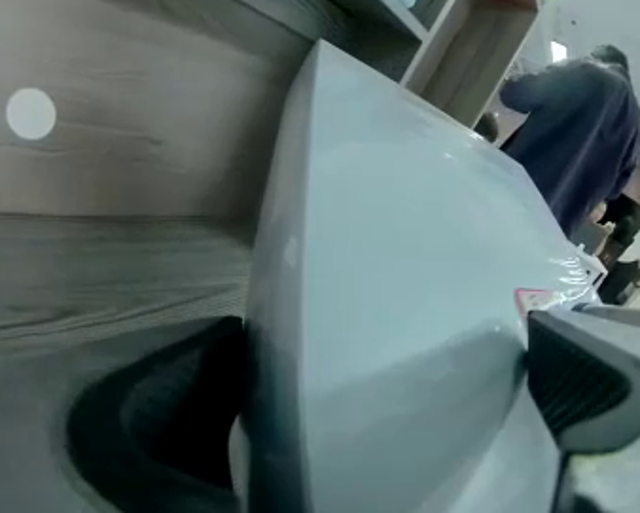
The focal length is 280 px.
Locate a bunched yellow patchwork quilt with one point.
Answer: no bunched yellow patchwork quilt visible
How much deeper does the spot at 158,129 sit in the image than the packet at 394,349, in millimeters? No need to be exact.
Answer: 205
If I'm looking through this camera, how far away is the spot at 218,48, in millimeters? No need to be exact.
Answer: 249
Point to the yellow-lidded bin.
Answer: yellow-lidded bin not found
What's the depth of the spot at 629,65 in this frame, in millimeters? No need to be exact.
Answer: 1446
